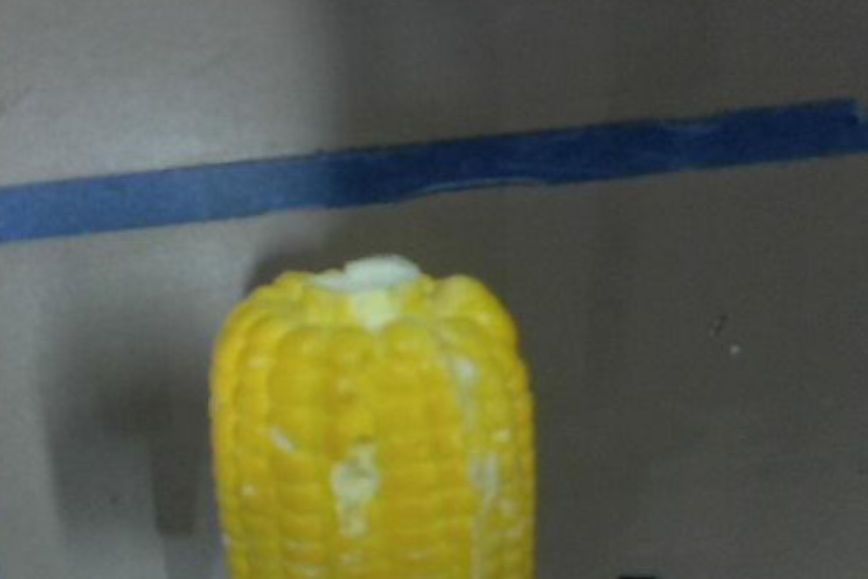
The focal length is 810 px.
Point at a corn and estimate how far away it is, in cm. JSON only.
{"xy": [371, 404], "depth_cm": 11.0}
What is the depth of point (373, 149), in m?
0.15
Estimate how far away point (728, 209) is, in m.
0.15
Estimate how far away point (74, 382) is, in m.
0.15
